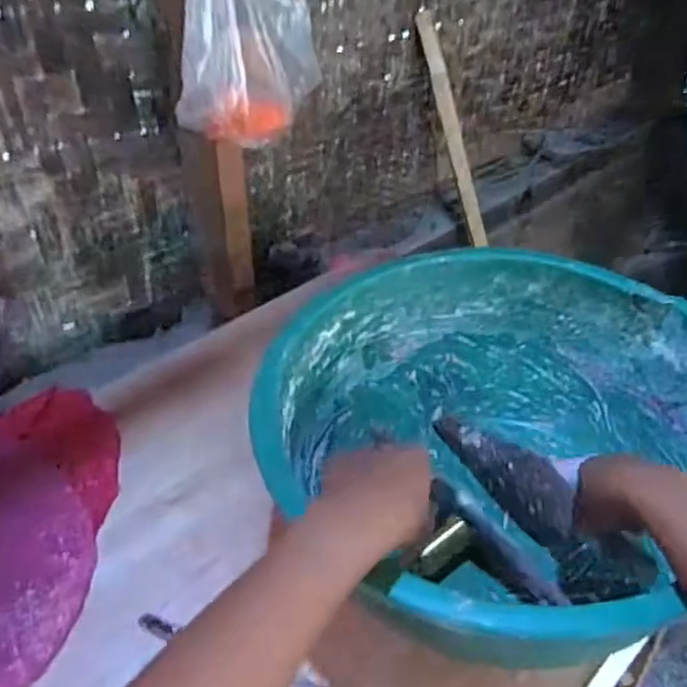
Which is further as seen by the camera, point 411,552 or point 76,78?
point 76,78

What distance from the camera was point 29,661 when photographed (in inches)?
24.32

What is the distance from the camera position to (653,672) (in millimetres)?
1381

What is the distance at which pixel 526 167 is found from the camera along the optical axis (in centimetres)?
153.9

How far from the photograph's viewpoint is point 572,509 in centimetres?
60.0

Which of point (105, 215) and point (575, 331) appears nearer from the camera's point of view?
point (575, 331)

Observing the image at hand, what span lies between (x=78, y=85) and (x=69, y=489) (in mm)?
484

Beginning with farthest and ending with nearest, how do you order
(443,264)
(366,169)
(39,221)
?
(366,169)
(39,221)
(443,264)

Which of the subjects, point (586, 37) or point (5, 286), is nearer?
point (5, 286)

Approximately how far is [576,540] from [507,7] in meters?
1.110

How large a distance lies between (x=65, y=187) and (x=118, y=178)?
0.228 feet

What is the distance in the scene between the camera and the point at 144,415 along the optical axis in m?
0.831

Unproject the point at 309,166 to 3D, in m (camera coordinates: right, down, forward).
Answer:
(-0.044, -0.298, 1.190)

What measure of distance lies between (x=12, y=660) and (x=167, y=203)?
64.3cm

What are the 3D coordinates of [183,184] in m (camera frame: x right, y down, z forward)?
(-0.219, -0.225, 1.043)

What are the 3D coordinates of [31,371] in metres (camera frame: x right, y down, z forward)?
(-0.429, 0.045, 1.040)

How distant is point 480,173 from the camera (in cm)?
155.1

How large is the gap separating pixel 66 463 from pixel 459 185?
2.780 ft

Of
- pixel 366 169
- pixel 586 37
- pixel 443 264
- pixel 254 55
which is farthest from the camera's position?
pixel 586 37

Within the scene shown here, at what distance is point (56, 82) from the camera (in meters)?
0.883

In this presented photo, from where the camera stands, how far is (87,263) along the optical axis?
1021mm

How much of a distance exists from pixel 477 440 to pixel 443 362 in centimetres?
11.6

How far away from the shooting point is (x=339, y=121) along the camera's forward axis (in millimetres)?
1178
